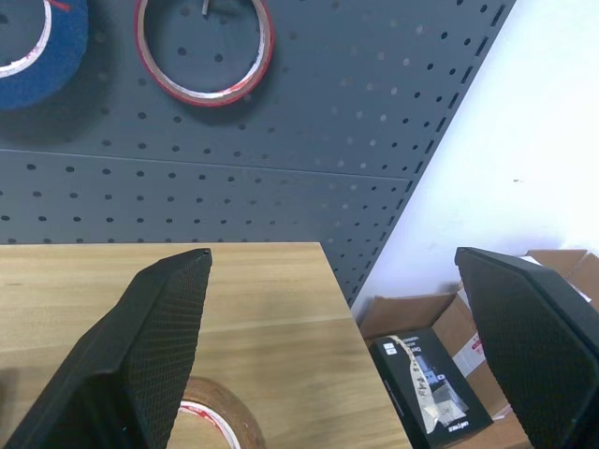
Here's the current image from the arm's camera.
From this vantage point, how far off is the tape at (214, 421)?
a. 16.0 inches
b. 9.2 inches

b.

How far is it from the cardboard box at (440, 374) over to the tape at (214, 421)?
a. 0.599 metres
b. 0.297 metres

a.

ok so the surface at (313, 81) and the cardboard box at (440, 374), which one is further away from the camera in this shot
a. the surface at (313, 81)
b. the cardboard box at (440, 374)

b.

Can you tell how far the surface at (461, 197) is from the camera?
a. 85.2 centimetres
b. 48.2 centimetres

b.

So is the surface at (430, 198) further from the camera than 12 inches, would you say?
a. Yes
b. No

a.

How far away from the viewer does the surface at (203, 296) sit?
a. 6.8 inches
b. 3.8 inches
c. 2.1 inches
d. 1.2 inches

b.

